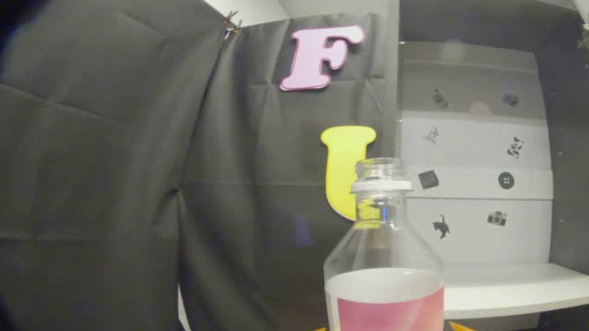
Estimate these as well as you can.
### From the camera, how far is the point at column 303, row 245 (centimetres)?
89.3

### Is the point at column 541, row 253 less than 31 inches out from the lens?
Yes.

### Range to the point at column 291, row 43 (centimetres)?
119.0

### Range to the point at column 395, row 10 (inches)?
14.5

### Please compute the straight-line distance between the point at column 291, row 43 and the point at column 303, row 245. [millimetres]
983

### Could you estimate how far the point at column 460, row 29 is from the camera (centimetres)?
55.1

